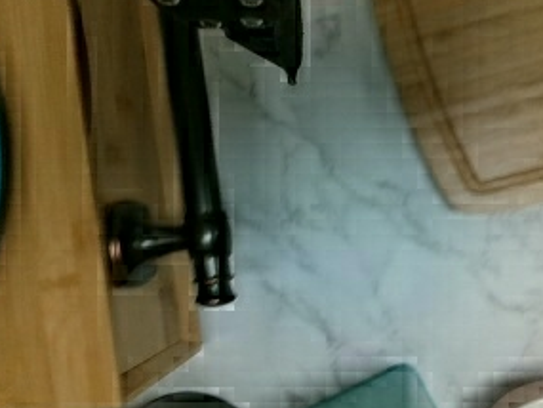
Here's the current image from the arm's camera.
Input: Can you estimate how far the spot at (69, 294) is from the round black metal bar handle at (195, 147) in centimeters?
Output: 10.5 centimetres
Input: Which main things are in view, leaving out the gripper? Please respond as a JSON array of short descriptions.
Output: ["black bar handle", "wooden drawer", "wooden cutting board", "marbled surface", "teal object"]
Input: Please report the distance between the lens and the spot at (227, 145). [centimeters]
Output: 44.1 centimetres
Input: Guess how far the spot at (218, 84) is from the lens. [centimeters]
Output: 44.1 centimetres
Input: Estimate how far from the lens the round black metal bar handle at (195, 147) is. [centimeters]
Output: 35.1 centimetres
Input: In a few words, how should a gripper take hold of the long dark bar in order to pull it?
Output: Close the jaws around the bar.
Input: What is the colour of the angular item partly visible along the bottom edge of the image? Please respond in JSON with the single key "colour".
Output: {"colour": "teal"}
